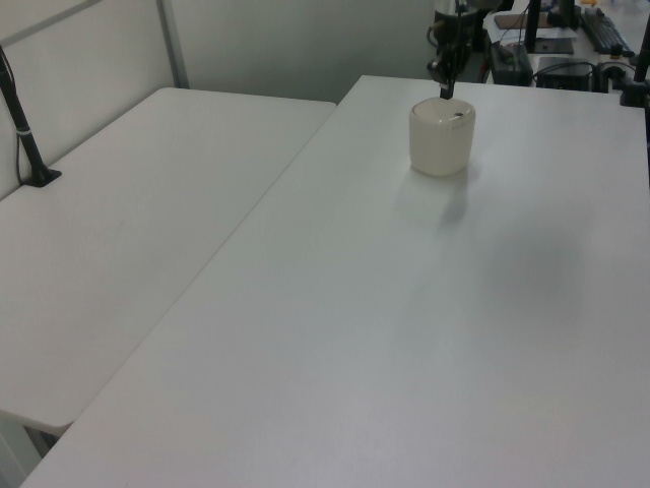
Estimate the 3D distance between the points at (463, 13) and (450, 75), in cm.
13.4
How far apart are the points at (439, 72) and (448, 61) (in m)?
0.03
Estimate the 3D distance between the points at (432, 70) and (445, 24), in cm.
8.5
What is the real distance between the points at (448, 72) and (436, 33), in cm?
8.4
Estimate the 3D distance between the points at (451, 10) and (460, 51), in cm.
10.6
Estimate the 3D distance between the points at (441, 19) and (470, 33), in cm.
6.1
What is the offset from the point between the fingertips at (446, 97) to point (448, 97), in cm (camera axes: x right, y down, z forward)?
0.1, 0.3, -1.4
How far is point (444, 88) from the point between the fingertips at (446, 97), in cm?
3.0
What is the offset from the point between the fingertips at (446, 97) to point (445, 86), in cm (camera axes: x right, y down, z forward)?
-0.8, -1.3, -3.1
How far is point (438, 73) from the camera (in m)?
1.17
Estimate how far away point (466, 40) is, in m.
1.14
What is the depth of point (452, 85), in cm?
123.7
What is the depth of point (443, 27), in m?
1.13
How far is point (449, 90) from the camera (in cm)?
123.4
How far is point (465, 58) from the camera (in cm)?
122.4
